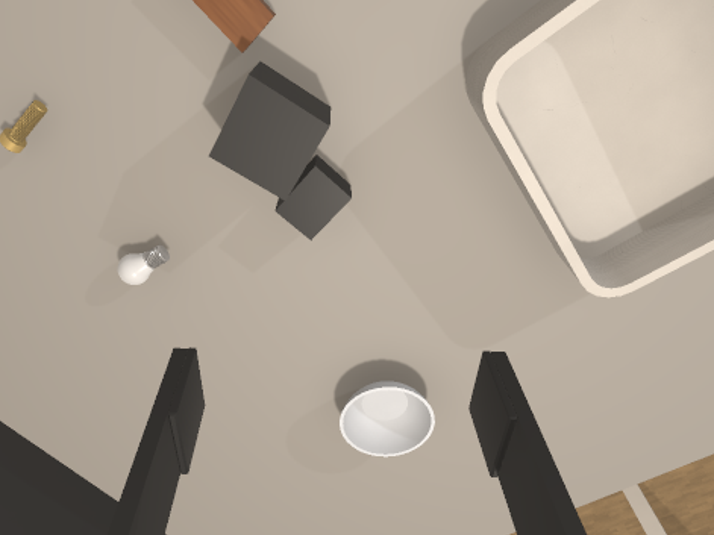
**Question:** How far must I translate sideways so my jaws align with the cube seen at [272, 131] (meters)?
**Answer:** Should be 0.032 m to the left.

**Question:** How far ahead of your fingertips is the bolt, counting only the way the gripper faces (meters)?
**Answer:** 0.275 m or so.

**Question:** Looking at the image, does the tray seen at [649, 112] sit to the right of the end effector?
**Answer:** yes

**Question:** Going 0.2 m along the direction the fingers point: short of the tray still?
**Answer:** yes

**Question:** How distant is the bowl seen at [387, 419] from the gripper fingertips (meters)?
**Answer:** 0.393 m, roughly.

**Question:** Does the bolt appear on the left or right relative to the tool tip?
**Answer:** Left for the bolt.

